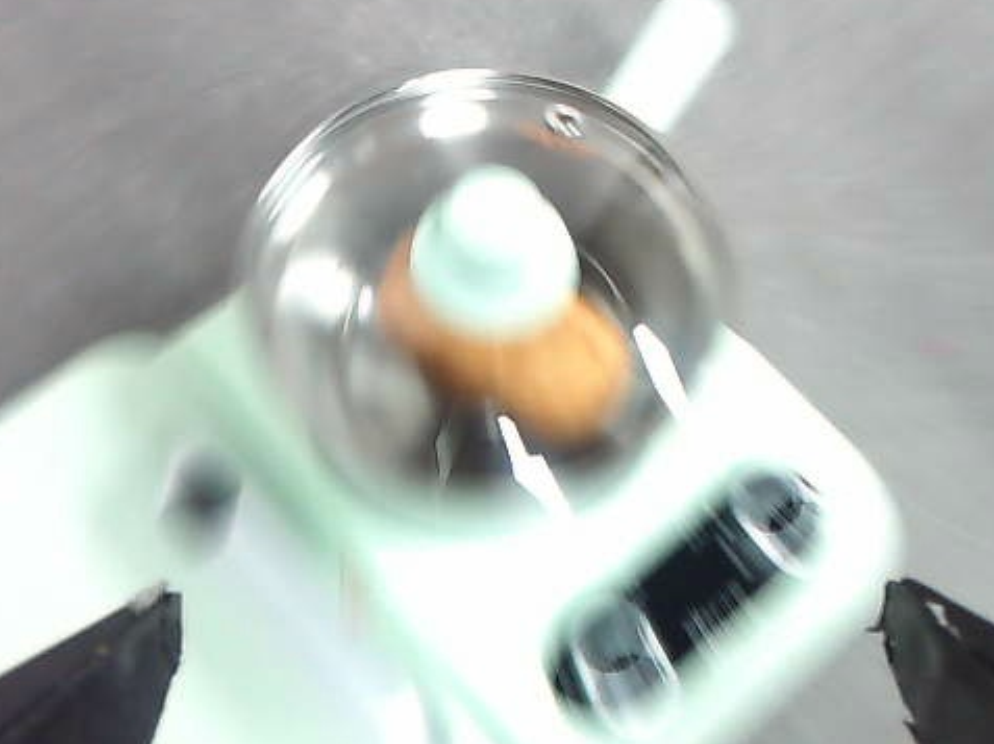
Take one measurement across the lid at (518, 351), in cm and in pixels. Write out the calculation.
Actual span: about 14.6 cm
Edges: (390, 93), (589, 492)
Span in the image = sqrt((589 - 390)^2 + (492 - 93)^2) = 446 px
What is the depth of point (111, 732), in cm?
10.5
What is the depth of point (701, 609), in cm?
36.1
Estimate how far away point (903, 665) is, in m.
0.115
